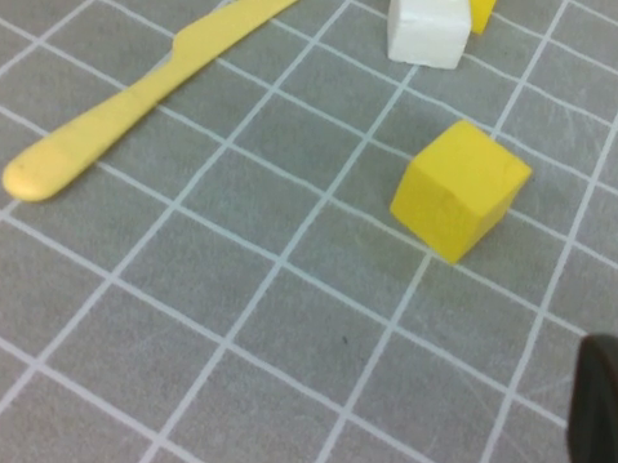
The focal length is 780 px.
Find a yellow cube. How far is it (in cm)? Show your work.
Location: (462, 181)
Edge pixels: (417, 235), (496, 144)
Apparent size = sqrt((496 - 417)**2 + (235 - 144)**2) = 121 px
Actual size ~ 4.9 cm
Depth = focal length * actual size / apparent size = 780 * 4.9 / 121 = 31.6 cm
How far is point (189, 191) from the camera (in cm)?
31.5
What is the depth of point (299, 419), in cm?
26.7
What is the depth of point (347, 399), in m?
0.275
